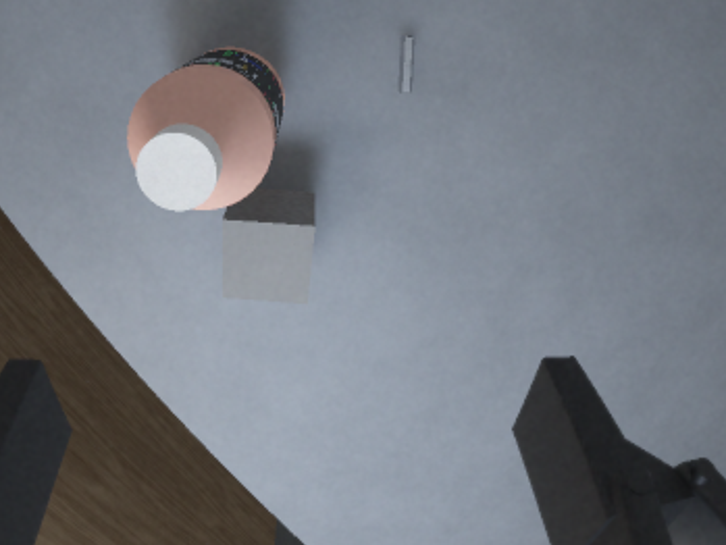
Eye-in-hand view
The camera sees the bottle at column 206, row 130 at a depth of 0.184 m.
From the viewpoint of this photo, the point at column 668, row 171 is 0.330 m away.
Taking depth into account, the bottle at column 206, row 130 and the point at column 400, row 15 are 0.151 m apart.
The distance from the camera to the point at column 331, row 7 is 0.267 m.
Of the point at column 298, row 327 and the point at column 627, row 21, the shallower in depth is the point at column 627, row 21.
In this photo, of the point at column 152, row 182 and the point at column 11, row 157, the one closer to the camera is the point at column 152, row 182.
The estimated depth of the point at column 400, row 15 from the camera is 0.272 m.
